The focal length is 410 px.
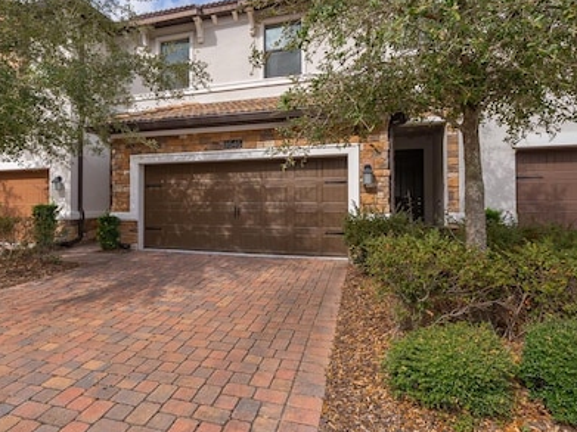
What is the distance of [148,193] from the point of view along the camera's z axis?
30.8 feet

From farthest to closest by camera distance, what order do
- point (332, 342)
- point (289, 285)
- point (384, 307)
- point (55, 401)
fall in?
point (289, 285), point (384, 307), point (332, 342), point (55, 401)

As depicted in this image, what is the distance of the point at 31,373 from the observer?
330 cm

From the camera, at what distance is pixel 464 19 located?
298 centimetres

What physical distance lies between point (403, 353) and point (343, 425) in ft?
2.20

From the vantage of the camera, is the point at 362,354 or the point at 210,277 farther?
the point at 210,277

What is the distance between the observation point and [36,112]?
532cm

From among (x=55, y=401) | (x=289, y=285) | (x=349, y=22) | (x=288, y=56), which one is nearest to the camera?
(x=55, y=401)

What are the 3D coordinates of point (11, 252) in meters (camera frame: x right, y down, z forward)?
(-5.63, 0.76, 7.62)

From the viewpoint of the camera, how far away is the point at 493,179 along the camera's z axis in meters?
8.50

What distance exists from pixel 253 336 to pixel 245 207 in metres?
4.81

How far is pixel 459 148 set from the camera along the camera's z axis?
8.34m

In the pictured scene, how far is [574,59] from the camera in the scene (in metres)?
3.18

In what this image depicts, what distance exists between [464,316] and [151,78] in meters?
6.05

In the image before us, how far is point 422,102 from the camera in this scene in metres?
4.48

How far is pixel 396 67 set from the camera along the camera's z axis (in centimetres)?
408

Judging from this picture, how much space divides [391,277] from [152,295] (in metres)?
3.43

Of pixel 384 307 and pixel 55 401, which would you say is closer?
pixel 55 401

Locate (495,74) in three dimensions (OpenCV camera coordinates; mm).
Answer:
(1833, -1298, 3883)

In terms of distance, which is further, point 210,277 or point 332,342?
point 210,277

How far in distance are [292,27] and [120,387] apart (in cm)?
407

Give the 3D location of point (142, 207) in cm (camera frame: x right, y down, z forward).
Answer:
(-352, -22, 937)

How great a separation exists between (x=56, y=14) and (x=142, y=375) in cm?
531
